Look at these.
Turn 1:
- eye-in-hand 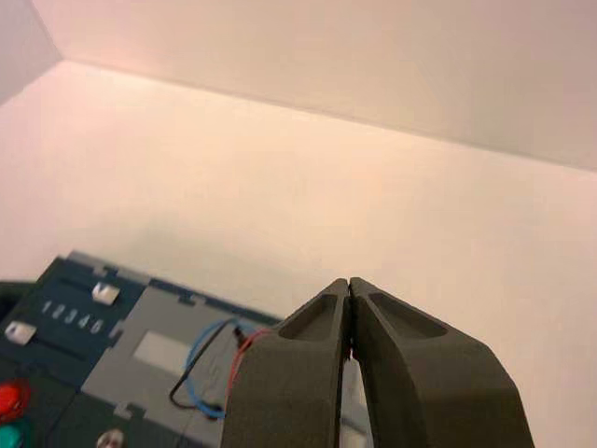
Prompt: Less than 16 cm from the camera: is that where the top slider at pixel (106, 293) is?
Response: no

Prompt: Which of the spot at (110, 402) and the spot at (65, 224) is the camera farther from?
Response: The spot at (65, 224), I'd say.

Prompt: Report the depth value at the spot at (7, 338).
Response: 36.7 cm, roughly.

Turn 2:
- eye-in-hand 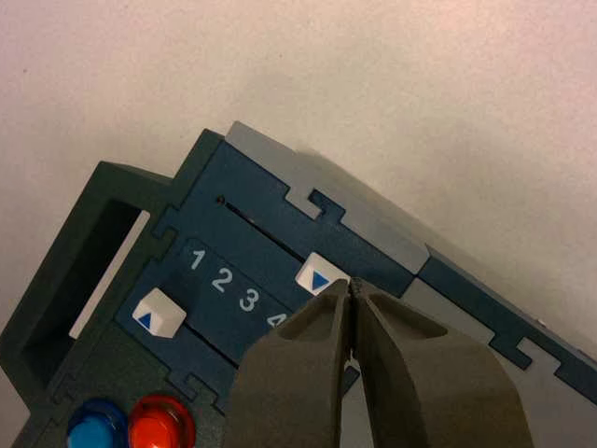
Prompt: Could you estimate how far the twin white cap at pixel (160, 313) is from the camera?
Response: Approximately 16.9 cm.

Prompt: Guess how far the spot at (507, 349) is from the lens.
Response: Looks like 14.5 cm.

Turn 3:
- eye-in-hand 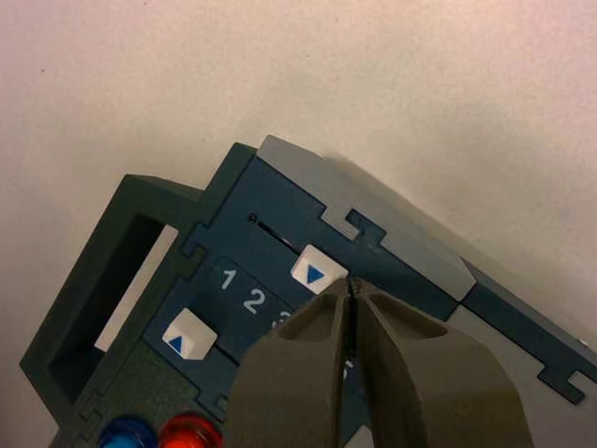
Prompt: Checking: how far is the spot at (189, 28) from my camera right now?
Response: It's about 26.5 cm away.

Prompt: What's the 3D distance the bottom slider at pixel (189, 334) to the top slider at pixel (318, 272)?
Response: That's roughly 5.8 cm.

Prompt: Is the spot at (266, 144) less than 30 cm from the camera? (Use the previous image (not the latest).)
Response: yes

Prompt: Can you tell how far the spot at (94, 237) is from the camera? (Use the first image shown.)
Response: Approximately 53.7 cm.

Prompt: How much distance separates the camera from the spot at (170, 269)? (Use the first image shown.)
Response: I'd say 49.5 cm.

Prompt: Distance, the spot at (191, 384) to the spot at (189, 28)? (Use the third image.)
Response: It comes to 21.9 cm.

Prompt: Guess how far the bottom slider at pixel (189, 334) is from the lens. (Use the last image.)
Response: I'd say 16.3 cm.

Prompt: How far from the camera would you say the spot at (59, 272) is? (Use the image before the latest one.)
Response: Depth: 19.7 cm.

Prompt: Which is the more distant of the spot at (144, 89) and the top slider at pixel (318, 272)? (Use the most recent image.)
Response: The spot at (144, 89).

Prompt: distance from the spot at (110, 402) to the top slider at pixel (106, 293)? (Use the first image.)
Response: roughly 9.5 cm

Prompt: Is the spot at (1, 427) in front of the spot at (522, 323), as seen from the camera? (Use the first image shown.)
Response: yes

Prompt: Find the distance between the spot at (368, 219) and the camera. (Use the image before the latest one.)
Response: Somewhere near 15.8 cm.

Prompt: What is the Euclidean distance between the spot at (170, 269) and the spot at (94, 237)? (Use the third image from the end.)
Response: That's roughly 12.4 cm.

